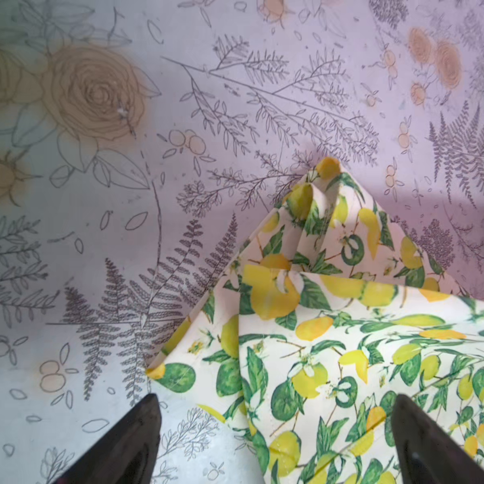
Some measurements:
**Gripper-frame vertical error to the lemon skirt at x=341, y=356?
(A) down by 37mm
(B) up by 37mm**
A

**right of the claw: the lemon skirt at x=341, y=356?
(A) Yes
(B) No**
A

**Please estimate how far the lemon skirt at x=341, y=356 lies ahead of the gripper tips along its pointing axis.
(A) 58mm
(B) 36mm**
A

